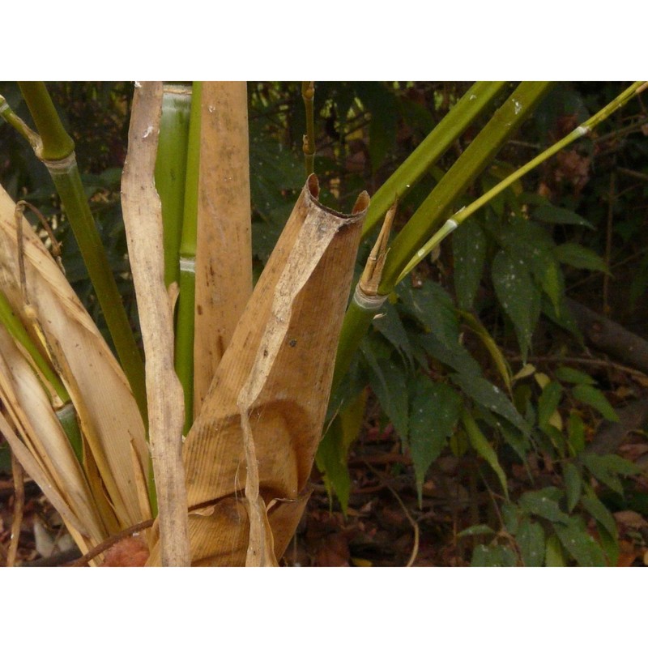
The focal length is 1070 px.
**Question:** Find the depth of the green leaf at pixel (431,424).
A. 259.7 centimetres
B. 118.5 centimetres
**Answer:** B

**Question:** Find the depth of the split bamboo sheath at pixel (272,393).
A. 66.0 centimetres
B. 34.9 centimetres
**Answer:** A

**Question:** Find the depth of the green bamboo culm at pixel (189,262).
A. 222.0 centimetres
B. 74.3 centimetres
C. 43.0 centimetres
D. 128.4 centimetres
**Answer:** B

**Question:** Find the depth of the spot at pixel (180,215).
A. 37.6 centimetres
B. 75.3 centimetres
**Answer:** B

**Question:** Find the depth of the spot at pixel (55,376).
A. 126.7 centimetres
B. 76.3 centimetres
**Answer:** B

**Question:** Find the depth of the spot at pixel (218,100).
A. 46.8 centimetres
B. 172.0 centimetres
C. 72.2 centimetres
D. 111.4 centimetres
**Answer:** C

